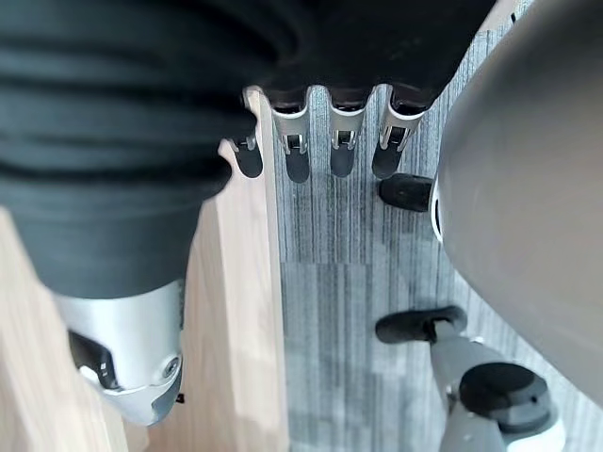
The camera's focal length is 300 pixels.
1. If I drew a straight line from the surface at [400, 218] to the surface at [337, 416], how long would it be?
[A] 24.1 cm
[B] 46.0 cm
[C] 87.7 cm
B
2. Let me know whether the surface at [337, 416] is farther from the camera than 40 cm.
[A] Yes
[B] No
A
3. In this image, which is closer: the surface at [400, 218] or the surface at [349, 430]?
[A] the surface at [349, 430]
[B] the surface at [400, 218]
B
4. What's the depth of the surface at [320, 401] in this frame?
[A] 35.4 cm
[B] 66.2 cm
B
